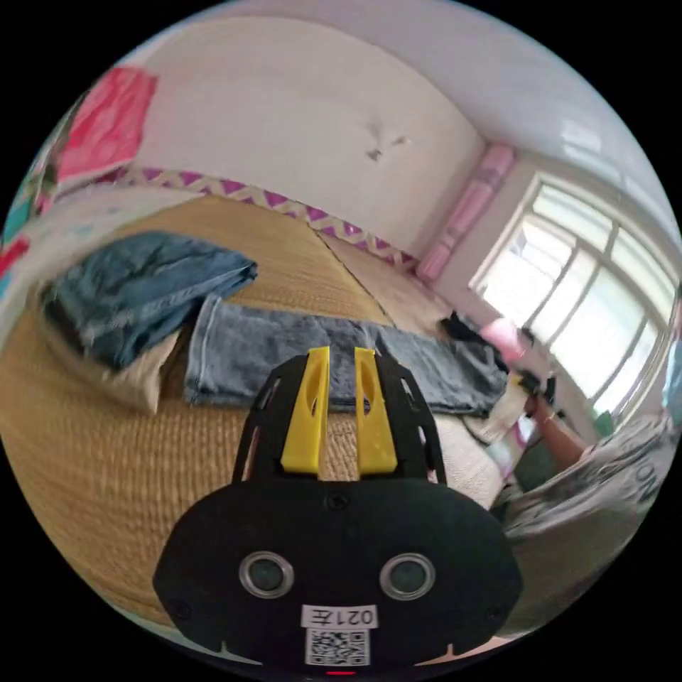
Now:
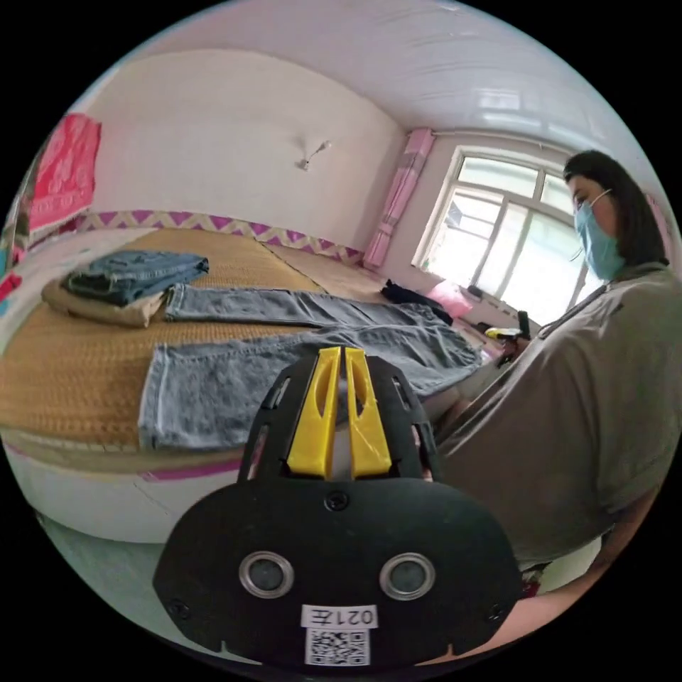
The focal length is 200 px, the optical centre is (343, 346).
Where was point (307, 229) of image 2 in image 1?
[366, 225]
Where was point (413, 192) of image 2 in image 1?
[484, 209]
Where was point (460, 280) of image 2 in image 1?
[517, 320]
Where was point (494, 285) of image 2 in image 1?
[548, 332]
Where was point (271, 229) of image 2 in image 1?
[327, 217]
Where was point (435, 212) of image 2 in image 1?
[504, 237]
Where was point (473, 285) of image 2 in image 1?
[527, 326]
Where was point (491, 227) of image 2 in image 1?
[559, 269]
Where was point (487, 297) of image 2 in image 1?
[538, 345]
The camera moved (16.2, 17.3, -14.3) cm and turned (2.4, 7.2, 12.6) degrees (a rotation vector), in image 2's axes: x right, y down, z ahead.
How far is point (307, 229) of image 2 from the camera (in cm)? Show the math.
Match in image 1: (366, 225)
Lens distortion: too large to triangulate
Estimated depth ≈ 240.5 cm
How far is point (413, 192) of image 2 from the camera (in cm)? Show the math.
Match in image 1: (484, 209)
Lens distortion: too large to triangulate
Estimated depth ≈ 231.4 cm
